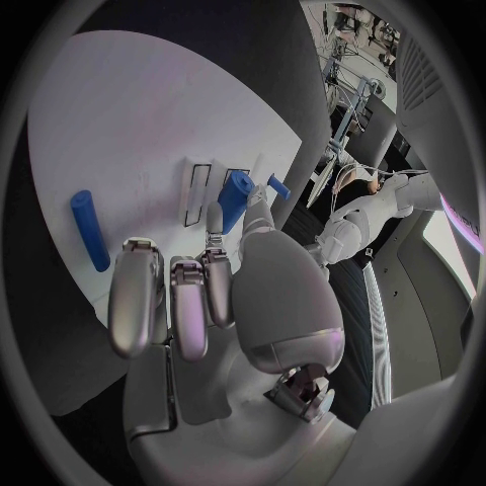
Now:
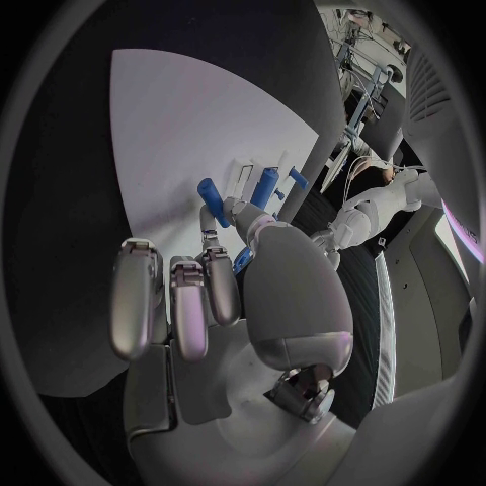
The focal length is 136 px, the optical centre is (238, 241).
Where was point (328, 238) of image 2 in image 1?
[316, 253]
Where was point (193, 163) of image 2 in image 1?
[125, 161]
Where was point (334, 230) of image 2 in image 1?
[322, 244]
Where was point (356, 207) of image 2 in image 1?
[345, 217]
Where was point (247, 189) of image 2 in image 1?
[209, 196]
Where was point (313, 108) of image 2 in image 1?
[294, 107]
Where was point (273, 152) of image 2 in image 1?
[245, 153]
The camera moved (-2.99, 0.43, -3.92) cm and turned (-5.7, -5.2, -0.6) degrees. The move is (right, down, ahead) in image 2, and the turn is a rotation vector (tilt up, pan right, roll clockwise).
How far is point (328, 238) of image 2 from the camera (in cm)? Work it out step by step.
In image 1: (316, 253)
Lens distortion: too large to triangulate
Depth by eye ≈ 35.8 cm
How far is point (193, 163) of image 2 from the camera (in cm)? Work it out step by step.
In image 1: (125, 161)
Lens distortion: too large to triangulate
Depth by eye ≈ 10.7 cm
